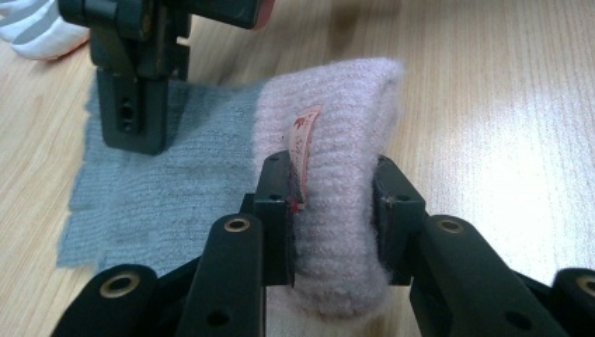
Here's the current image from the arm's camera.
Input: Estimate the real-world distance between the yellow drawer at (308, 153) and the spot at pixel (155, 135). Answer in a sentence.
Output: I can't see the yellow drawer here.
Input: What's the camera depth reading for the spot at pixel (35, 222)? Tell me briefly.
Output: Roughly 16.7 centimetres from the viewpoint.
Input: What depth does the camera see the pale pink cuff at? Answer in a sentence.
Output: The pale pink cuff sits about 8.7 centimetres away.
